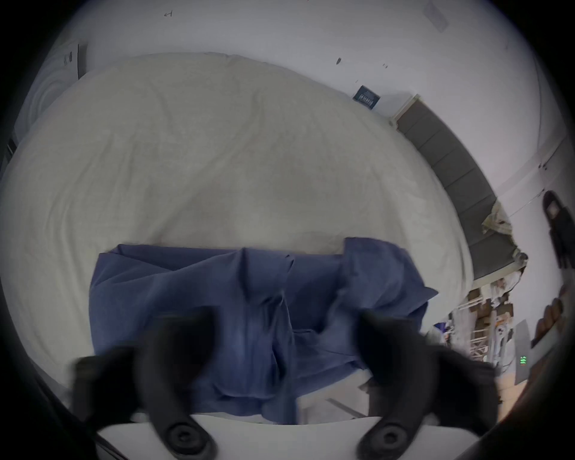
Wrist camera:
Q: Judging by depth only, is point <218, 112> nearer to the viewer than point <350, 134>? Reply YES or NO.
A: YES
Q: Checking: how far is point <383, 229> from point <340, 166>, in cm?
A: ~15.4 cm
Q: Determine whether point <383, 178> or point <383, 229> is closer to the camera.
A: point <383, 229>
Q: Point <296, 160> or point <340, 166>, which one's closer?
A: point <296, 160>
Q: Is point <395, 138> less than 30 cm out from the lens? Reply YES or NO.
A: NO
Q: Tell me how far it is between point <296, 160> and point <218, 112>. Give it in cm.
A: ~17.6 cm
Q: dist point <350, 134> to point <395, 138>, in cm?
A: ~47.9 cm
